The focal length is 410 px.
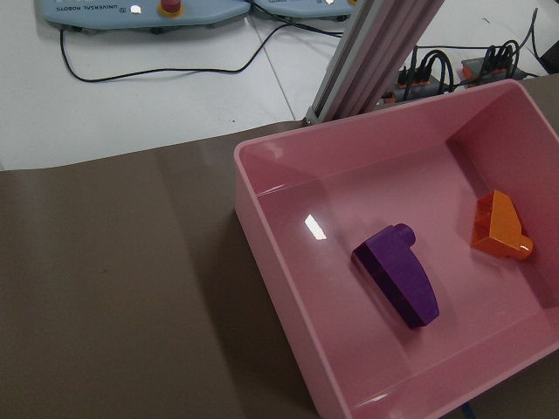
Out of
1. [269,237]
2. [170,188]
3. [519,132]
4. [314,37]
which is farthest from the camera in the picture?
[314,37]

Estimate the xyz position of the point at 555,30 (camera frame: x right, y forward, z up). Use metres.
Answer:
(0.566, 0.829, 0.374)

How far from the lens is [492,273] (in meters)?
0.443

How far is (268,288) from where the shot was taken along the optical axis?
37.3 cm

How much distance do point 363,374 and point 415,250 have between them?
142 mm

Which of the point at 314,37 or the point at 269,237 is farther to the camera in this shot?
the point at 314,37

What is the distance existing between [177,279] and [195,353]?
0.067 m

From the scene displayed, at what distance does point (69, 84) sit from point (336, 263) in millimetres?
436

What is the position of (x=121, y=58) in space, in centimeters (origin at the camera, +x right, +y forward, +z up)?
(-22.8, 58.5, 22.1)

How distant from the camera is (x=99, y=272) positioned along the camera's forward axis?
0.362 metres

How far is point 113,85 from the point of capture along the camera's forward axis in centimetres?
56.5

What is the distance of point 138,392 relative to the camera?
332mm

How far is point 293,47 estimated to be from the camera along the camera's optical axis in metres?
0.660

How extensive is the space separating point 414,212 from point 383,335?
14.3cm

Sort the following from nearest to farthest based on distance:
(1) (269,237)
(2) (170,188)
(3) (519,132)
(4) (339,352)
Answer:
(1) (269,237)
(4) (339,352)
(2) (170,188)
(3) (519,132)

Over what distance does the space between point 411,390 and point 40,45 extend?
2.071 feet

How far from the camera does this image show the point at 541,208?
43.7 centimetres

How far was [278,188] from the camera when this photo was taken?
42.4 cm

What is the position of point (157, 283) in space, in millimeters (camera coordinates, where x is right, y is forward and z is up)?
(-111, 368, -65)

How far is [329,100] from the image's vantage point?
410 mm

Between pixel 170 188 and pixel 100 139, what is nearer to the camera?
pixel 170 188

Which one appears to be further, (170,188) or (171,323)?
(170,188)

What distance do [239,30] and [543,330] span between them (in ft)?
1.885
